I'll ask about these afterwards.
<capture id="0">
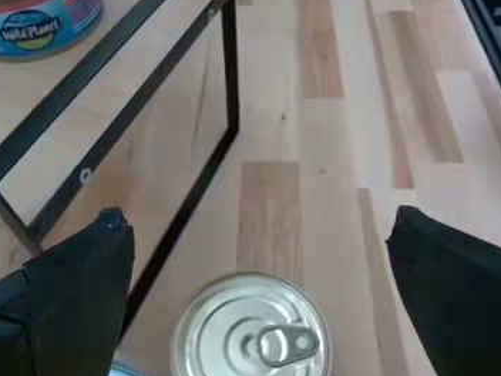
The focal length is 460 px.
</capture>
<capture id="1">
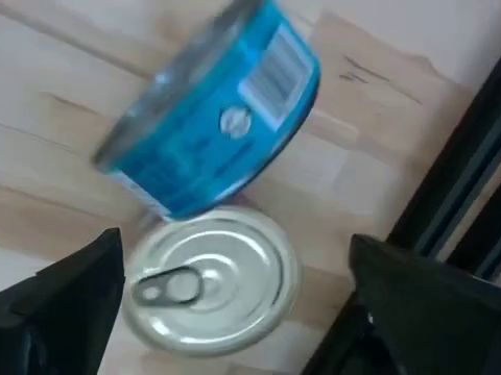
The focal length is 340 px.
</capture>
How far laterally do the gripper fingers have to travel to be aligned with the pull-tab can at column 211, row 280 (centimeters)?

0.9 cm left.

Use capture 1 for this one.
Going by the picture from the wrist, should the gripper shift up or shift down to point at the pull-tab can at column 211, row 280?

Down.

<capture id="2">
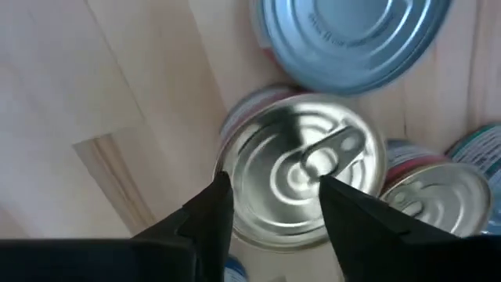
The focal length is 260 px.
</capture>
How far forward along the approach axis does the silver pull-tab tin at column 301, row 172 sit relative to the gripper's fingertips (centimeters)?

Roughly 1.3 cm.

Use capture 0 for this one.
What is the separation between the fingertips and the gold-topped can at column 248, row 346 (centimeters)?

Roughly 16.4 cm.

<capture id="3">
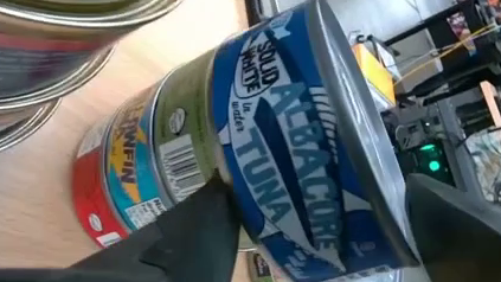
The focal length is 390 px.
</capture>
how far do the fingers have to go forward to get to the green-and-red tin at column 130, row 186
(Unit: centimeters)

Roughly 2.6 cm.

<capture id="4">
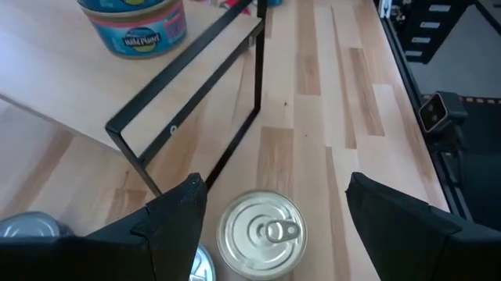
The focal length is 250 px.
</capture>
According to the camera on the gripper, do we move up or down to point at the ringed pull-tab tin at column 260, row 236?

Down.

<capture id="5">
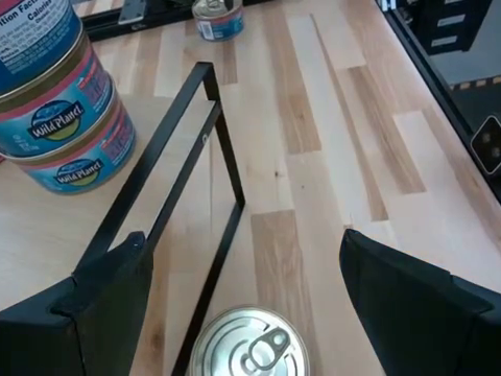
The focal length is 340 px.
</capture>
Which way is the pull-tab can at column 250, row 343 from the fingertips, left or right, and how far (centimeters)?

1.6 cm right.

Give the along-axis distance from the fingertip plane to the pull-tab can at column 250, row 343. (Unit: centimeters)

Roughly 10.2 cm.

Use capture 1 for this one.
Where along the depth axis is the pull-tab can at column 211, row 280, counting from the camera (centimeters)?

Roughly 15.3 cm.

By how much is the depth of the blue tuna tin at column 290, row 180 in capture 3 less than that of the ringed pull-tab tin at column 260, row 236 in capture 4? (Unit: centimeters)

15.4 cm.

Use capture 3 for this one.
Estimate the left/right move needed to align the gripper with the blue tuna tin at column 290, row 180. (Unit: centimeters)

1.2 cm left.

